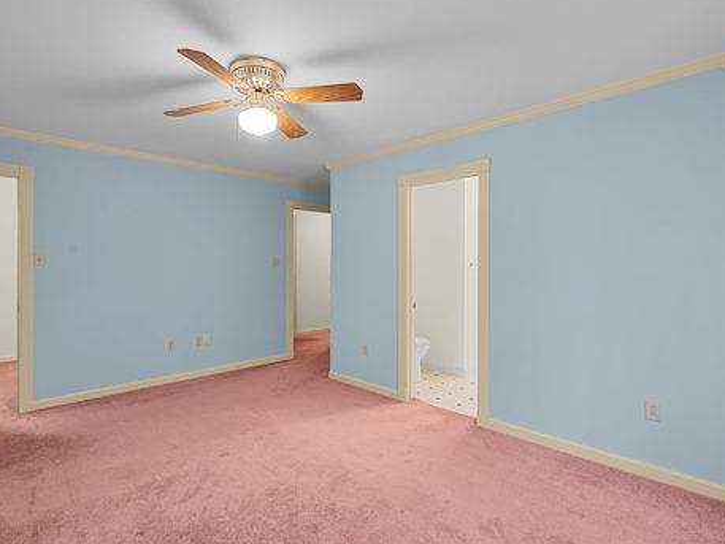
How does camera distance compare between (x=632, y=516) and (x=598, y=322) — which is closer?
(x=632, y=516)

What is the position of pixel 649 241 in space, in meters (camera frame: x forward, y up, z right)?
(2.61, 0.18, 1.71)

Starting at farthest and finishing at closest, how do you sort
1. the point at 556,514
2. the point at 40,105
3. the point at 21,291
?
the point at 21,291 → the point at 40,105 → the point at 556,514

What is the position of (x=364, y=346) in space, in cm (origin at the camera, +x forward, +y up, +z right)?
(437, -76, 0)

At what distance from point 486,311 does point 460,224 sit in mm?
1730

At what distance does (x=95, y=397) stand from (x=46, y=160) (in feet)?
7.23

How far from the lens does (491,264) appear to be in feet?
10.9

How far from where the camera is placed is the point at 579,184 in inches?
114

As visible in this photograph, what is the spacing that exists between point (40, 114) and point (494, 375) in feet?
12.9

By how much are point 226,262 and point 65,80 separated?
2.66 metres

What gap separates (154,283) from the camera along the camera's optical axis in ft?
14.1

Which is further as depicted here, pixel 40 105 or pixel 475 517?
pixel 40 105

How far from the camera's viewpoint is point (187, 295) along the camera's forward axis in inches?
179

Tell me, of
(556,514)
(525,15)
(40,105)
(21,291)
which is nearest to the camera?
(525,15)

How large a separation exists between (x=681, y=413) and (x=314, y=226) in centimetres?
625

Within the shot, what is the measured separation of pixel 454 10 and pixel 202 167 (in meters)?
3.51

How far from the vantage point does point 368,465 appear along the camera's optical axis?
271 centimetres

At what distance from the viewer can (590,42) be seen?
2.15 m

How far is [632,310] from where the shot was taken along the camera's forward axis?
8.81 ft

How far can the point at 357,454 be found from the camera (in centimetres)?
287

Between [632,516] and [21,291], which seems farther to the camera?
[21,291]

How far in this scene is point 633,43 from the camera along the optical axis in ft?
7.15

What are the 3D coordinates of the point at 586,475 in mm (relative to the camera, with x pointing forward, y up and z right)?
(2645, -1224, 1341)
